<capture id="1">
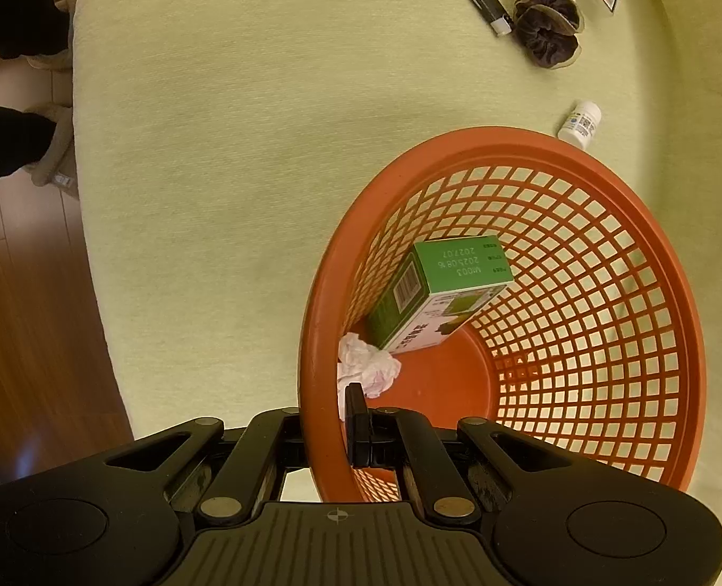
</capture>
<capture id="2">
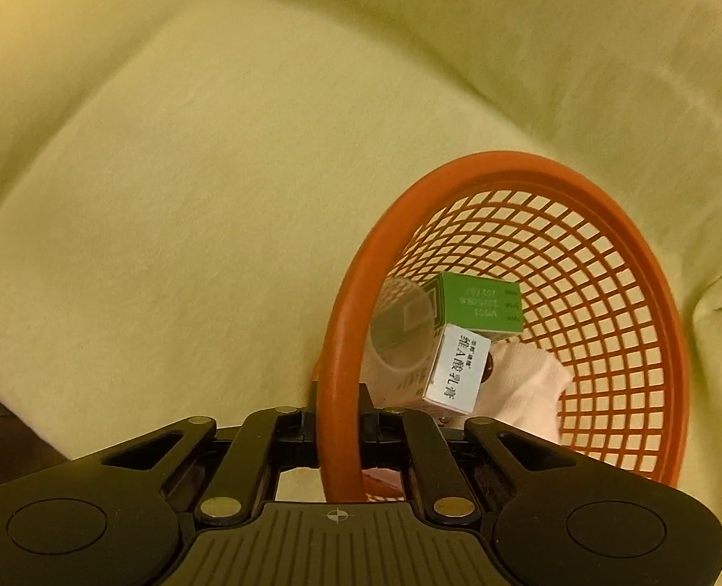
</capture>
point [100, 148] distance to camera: 317 mm
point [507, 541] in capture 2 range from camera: 48 mm
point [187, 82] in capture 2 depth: 372 mm
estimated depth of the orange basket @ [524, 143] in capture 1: 123 mm
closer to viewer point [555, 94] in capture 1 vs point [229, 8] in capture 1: point [229, 8] in capture 1
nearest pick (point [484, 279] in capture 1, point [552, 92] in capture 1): point [484, 279] in capture 1
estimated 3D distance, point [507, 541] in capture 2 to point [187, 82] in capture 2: 477 mm
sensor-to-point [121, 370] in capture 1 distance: 213 mm
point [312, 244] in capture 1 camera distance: 225 mm
